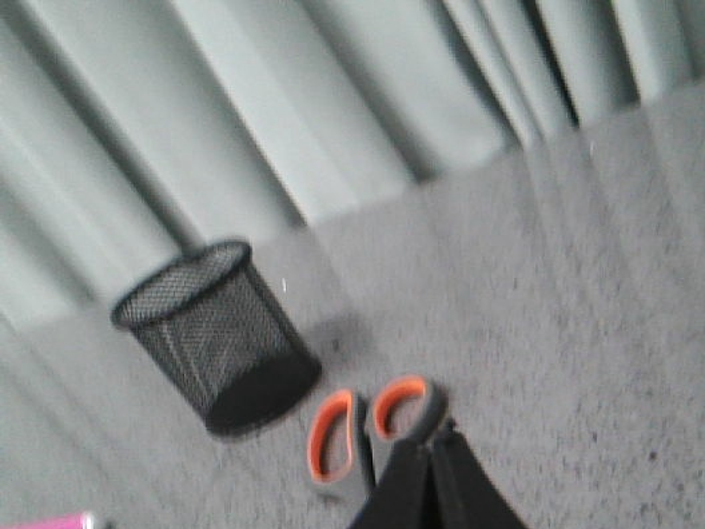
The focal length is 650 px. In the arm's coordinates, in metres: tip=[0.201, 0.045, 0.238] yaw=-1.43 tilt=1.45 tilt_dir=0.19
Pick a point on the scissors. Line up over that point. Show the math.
Scissors: at (349, 461)
Spot straight below the gripper: below the image
Offset right in the image ≈ -0.095 m
Offset up in the image ≈ 0.160 m
Image right, in the arm's axes = (cos(yaw), sin(yaw)) = (cos(-1.43), sin(-1.43)) = (0.140, -0.990)
Image up, in the arm's axes = (-sin(yaw), cos(yaw)) = (0.990, 0.140)
Move = offset right × image right + offset up × image up = -0.095 × (0.140, -0.990) + 0.160 × (0.990, 0.140) = (0.145, 0.116) m
Goal = tip + move = (0.201, 0.045) + (0.145, 0.116) = (0.346, 0.161) m
Length of the move = √(0.145² + 0.116²) = 0.186 m
Lined up to begin with (within 0.02 m)? 0.186 ≥ 0.02, so no
